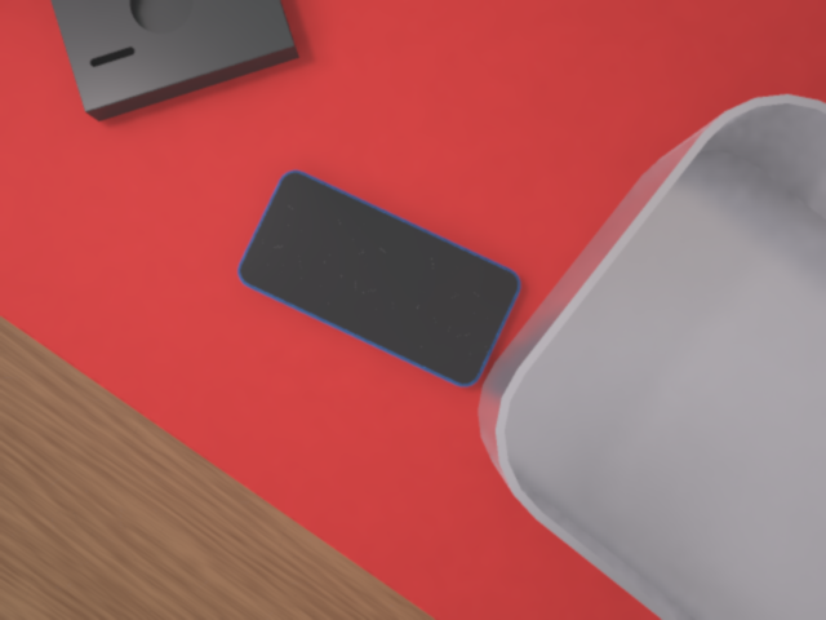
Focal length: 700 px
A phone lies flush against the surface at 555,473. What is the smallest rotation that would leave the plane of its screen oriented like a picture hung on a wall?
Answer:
roughly 90°
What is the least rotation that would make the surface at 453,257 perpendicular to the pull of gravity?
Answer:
roughly 0°
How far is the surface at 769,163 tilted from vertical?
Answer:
roughly 0°
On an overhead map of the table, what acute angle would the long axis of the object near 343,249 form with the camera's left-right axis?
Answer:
roughly 25°
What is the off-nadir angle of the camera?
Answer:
roughly 2°
